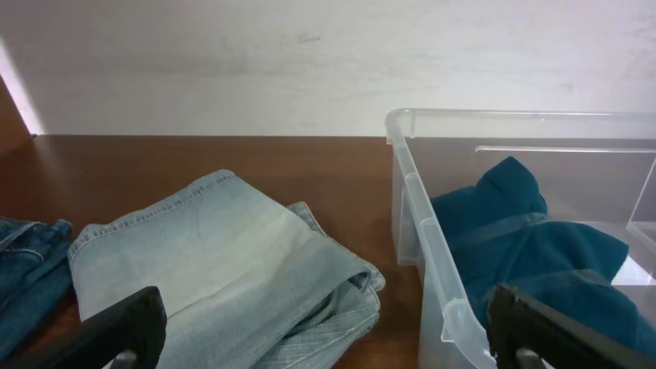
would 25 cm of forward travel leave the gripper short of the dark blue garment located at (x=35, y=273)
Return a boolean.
False
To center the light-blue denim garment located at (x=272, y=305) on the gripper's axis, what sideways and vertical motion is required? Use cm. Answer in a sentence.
Move the gripper 4.1 cm to the left and 11.4 cm down.
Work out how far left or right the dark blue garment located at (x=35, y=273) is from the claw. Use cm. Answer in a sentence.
The sideways correction needed to align the end effector with the dark blue garment located at (x=35, y=273) is 24.8 cm to the left.
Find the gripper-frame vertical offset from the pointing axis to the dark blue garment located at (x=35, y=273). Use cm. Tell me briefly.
Go 11.7 cm down.
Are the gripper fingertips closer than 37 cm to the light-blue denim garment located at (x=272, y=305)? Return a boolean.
True
